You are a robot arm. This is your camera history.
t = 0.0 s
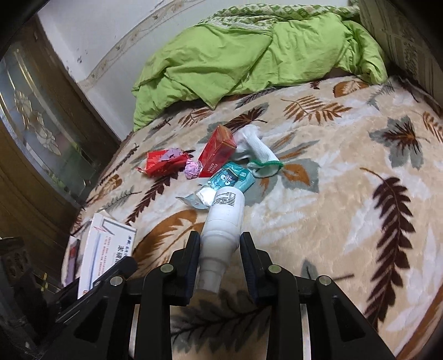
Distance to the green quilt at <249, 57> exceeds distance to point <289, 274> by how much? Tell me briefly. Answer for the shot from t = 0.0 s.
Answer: 32.7 centimeters.
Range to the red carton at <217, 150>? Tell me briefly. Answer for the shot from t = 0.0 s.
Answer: 23.7 centimeters.
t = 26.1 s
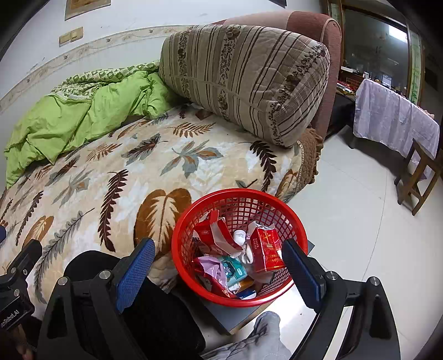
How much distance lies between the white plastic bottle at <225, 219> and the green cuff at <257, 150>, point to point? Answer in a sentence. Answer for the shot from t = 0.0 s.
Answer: I get 12.6 centimeters.
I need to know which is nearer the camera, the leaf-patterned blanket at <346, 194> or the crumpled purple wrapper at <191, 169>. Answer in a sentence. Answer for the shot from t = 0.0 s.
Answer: The nearer one is the leaf-patterned blanket.
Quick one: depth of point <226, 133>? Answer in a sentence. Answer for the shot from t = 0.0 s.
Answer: It's about 24.6 centimeters away.
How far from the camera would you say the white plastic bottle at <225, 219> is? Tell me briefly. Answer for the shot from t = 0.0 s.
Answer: Roughly 12.4 centimeters from the viewpoint.
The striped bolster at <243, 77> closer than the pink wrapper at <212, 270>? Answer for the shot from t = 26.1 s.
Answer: no
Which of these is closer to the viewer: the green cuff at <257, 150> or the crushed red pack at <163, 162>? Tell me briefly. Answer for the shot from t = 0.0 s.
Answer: The green cuff, I think.
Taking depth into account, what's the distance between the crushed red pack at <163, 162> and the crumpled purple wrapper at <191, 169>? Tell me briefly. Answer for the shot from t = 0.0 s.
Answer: 5.6 centimeters
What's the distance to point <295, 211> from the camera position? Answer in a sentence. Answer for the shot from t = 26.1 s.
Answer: Point <295, 211> sits about 82.3 centimeters away.
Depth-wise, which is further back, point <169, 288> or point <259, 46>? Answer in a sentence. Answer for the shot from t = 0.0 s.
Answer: Point <259, 46> is more distant.
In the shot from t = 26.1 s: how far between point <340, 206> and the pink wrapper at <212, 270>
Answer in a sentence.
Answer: That's roughly 94.7 centimeters.
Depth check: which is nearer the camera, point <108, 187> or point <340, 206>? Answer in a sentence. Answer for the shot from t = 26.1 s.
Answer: Point <108, 187> is closer.
